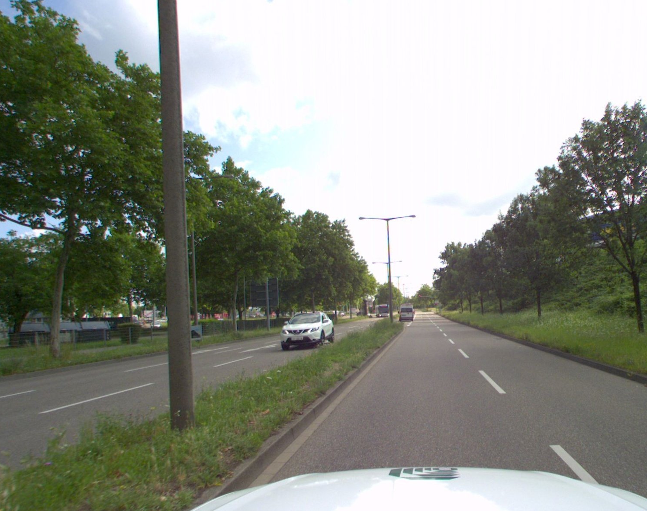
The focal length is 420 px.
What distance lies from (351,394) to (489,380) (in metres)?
3.03

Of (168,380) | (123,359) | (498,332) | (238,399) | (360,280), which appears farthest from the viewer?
(360,280)

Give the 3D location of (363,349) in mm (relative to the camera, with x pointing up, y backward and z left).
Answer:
(-3190, -14316, -1444)

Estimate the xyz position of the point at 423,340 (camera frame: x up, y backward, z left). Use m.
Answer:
(-4.18, -20.25, -5.07)

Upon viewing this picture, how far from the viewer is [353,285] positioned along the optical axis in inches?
2903

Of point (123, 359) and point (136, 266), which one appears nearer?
point (123, 359)

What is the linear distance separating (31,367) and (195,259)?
18394mm

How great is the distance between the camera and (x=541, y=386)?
23.8 feet

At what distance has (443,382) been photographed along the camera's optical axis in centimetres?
833

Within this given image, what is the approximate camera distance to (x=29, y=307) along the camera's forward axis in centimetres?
4051

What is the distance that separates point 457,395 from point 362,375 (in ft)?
10.5

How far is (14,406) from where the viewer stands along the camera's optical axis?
940 centimetres

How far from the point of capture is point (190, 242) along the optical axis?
831 inches

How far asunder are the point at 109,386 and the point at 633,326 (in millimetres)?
19182

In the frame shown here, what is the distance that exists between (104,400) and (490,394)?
7481 millimetres

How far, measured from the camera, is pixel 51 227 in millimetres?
22430

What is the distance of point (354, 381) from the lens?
8.87 m

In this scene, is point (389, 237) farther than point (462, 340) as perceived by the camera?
Yes

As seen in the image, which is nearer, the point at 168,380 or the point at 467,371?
the point at 467,371

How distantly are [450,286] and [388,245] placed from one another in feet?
121

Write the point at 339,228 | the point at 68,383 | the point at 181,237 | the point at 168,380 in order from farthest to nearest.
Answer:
the point at 339,228
the point at 181,237
the point at 68,383
the point at 168,380

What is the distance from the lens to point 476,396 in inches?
269

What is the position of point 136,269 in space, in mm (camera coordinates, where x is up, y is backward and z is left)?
(-851, -24090, 9062)
